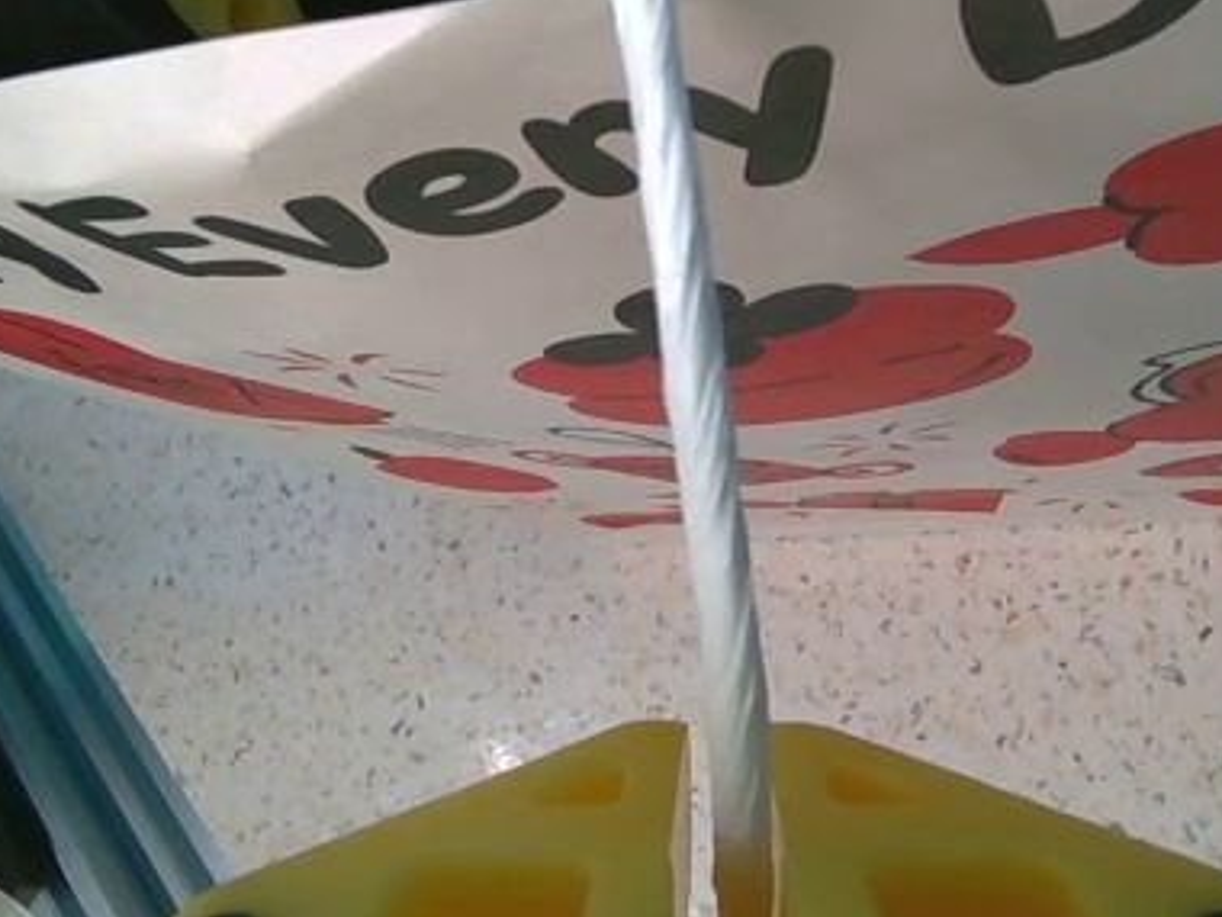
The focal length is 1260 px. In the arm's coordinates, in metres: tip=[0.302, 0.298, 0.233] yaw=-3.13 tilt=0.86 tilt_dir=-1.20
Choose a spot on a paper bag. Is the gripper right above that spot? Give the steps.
Paper bag: pixel (1188, 139)
Where the gripper would land: (1091, 757)
Gap right in the picture ~ 0.039 m
Gap up in the picture ~ 0.047 m
Picture right, in the arm's axes = (cos(yaw), sin(yaw)) = (cos(-3.13), sin(-3.13)) = (-1.000, -0.012)
Picture up, in the arm's axes = (-sin(yaw), cos(yaw)) = (0.012, -1.000)
Move = gap right * picture right + gap up * picture up = 0.039 * (-1.000, -0.012) + 0.047 * (0.012, -1.000) = (-0.038, -0.047) m
New position = tip + move = (0.302, 0.298) + (-0.038, -0.047) = (0.264, 0.251) m
Distance to move = sqrt((-0.038)**2 + (-0.047)**2) = 0.060 m
Lined up (within 0.02 m)? 0.060 >= 0.02, so no
